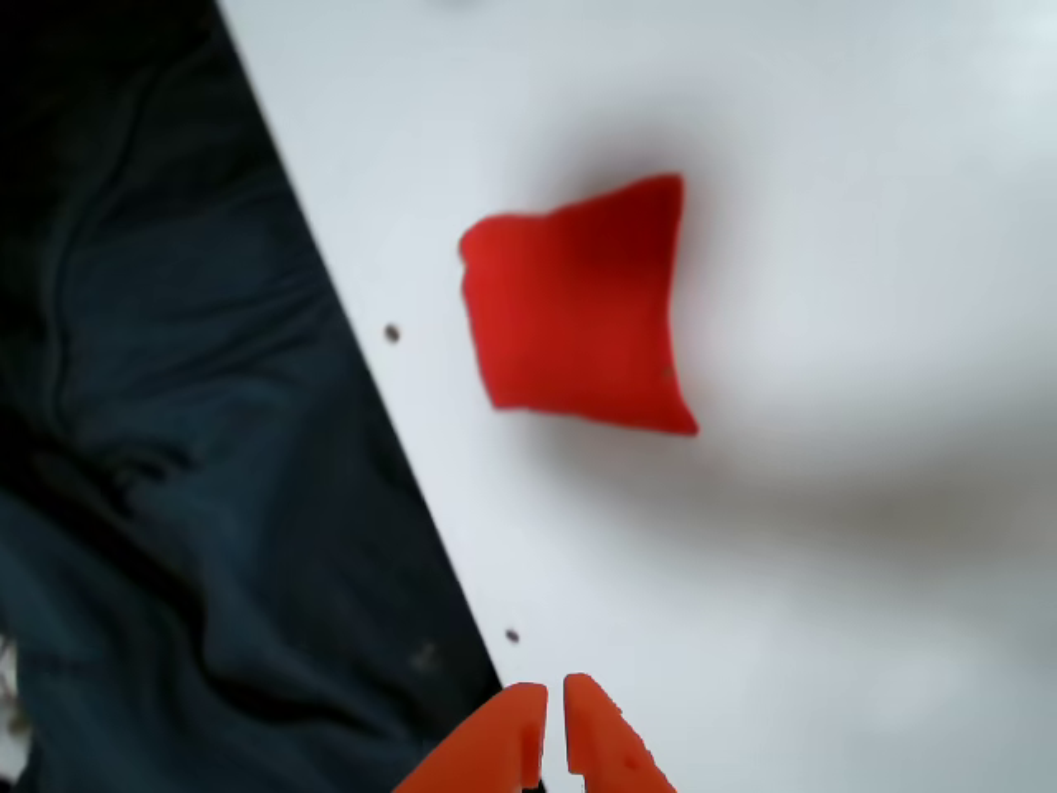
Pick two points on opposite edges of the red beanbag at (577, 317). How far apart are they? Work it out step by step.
Real span ≈ 7.5 cm
Edges: (571, 206), (584, 417)
Span in the image = √((584 − 571)² + (417 − 206)²) = 211 px
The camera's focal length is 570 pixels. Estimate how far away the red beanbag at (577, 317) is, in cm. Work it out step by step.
Distance = focal length × real span ÷ span in the image = 570 × 7.5 ÷ 211 = 20.3 cm
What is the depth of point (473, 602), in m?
0.296
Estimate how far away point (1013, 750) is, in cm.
19.7
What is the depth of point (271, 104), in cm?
22.3
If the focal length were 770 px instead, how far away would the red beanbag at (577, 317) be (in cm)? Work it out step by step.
Distance = focal length × real span ÷ span in the image = 770 × 7.5 ÷ 211 = 27.4 cm
